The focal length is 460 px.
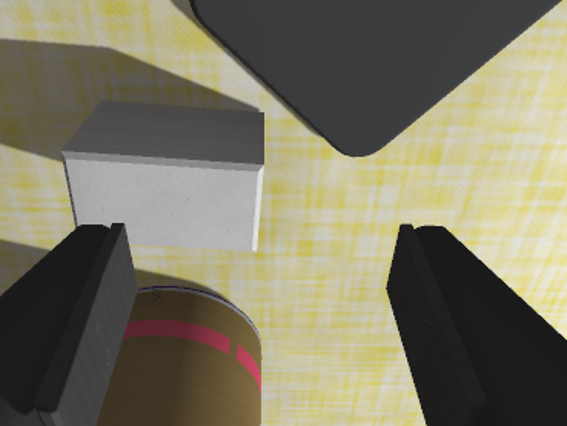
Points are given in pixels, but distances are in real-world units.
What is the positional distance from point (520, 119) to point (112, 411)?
0.154 metres

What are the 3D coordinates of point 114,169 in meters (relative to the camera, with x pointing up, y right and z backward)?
(0.011, -0.042, -0.113)

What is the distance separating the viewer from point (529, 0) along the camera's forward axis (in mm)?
119

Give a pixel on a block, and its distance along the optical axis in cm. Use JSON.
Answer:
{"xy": [169, 174], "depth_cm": 11.4}

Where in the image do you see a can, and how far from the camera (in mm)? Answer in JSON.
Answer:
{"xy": [179, 405], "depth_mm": 140}

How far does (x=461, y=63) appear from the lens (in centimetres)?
12.8

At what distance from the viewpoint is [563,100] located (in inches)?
5.68

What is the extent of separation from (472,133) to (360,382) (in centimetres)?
13.3

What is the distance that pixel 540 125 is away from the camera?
0.149 meters

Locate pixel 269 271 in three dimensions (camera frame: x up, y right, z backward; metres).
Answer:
(-0.023, -0.005, -0.182)

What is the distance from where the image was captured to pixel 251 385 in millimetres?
169

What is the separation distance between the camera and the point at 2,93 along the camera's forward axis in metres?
0.137

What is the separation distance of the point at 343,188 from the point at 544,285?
3.84 inches

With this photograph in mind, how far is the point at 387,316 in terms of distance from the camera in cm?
19.8

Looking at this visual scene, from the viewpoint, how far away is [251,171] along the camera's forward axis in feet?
0.374
